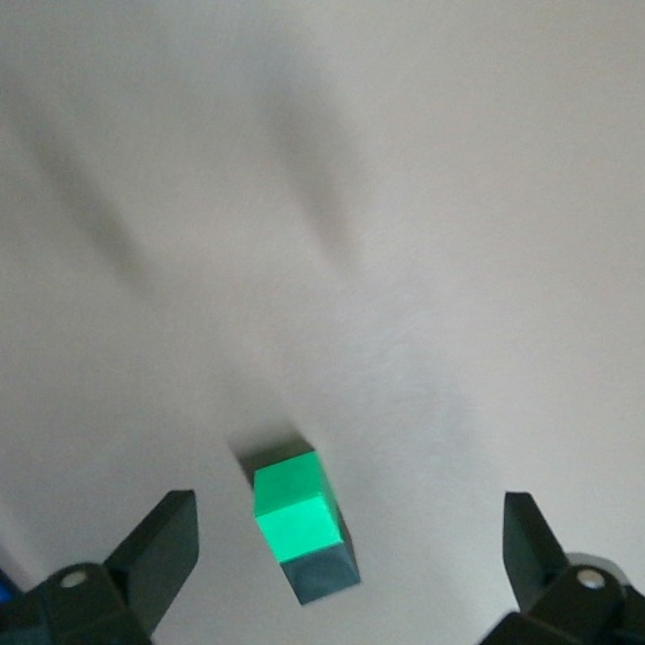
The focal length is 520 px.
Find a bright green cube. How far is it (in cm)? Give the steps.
Position in the image: (294, 503)
Edge pixels: (279, 462), (309, 551)
Size in pixels = √((309 - 279)² + (551 - 462)²) = 94 px
Real size ≈ 4.4 cm
Distance = focal length · real size / size in pixels = 520 · 4.4 / 94 = 24.3 cm
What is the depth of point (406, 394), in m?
0.265
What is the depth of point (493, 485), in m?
0.300
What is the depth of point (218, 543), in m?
0.282
